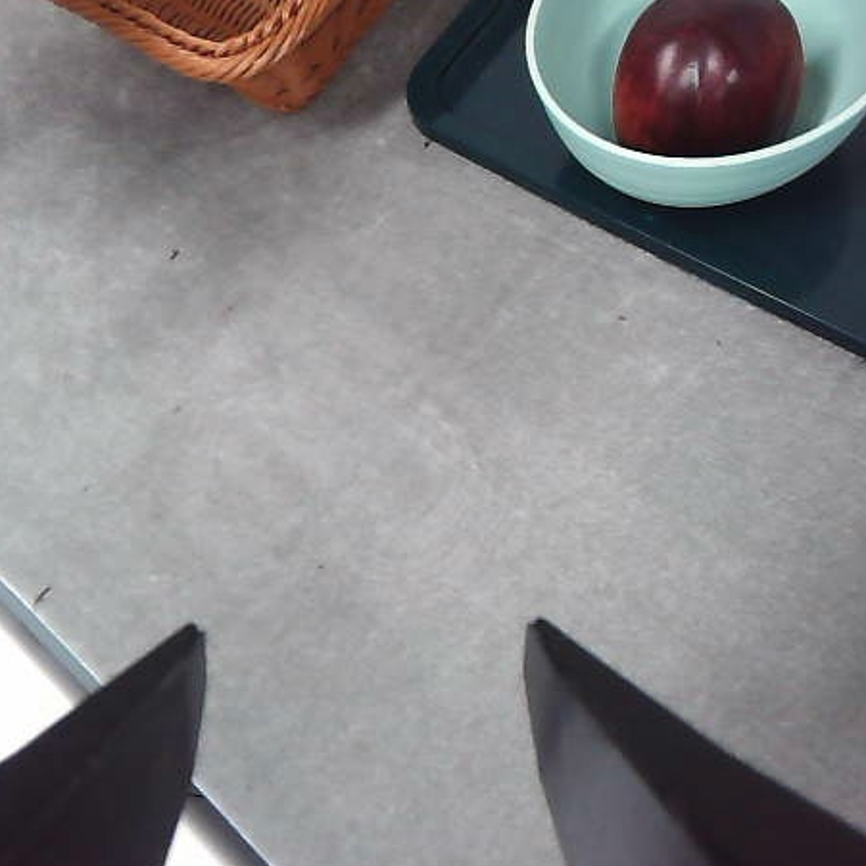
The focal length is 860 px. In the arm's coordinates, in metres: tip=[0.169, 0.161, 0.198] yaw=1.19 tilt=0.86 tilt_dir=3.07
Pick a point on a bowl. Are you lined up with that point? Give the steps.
Bowl: pixel (857, 104)
Where the gripper would land if lowered straight down: (539, 759)
Offset right in the image ≈ 0.115 m
Offset up in the image ≈ 0.176 m
Image right, in the arm's axes = (cos(yaw), sin(yaw)) = (cos(1.19), sin(1.19)) = (0.372, 0.928)
Image up, in the arm's axes = (-sin(yaw), cos(yaw)) = (-0.928, 0.372)
Move = offset right * image right + offset up * image up = 0.115 * (0.372, 0.928) + 0.176 * (-0.928, 0.372) = (-0.121, 0.172) m
Goal = tip + move = (0.169, 0.161) + (-0.121, 0.172) = (0.048, 0.333) m
Distance to move = sqrt((-0.121)^2 + 0.172^2) = 0.210 m
Lined up (within 0.02 m)? 0.210 >= 0.02, so no
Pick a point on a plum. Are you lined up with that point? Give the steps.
Plum: pixel (707, 68)
Where the gripper would land if lowered straight down: (539, 759)
Offset right in the image ≈ 0.076 m
Offset up in the image ≈ 0.201 m
Image right, in the arm's axes = (cos(yaw), sin(yaw)) = (cos(1.19), sin(1.19)) = (0.372, 0.928)
Image up, in the arm's axes = (-sin(yaw), cos(yaw)) = (-0.928, 0.372)
Move = offset right * image right + offset up * image up = 0.076 * (0.372, 0.928) + 0.201 * (-0.928, 0.372) = (-0.158, 0.145) m
Goal = tip + move = (0.169, 0.161) + (-0.158, 0.145) = (0.011, 0.306) m
Distance to move = sqrt((-0.158)^2 + 0.145^2) = 0.214 m
Lined up (within 0.02 m)? 0.214 >= 0.02, so no
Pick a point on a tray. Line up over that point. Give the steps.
Tray: pixel (865, 237)
Where the gripper would land if lowered straight down: (539, 759)
Offset right in the image ≈ 0.124 m
Offset up in the image ≈ 0.169 m
Image right, in the arm's axes = (cos(yaw), sin(yaw)) = (cos(1.19), sin(1.19)) = (0.372, 0.928)
Image up, in the arm's axes = (-sin(yaw), cos(yaw)) = (-0.928, 0.372)
Move = offset right * image right + offset up * image up = 0.124 * (0.372, 0.928) + 0.169 * (-0.928, 0.372) = (-0.111, 0.178) m
Goal = tip + move = (0.169, 0.161) + (-0.111, 0.178) = (0.058, 0.339) m
Distance to move = sqrt((-0.111)^2 + 0.178^2) = 0.210 m
Lined up before moving (within 0.02 m)? 0.210 >= 0.02, so no
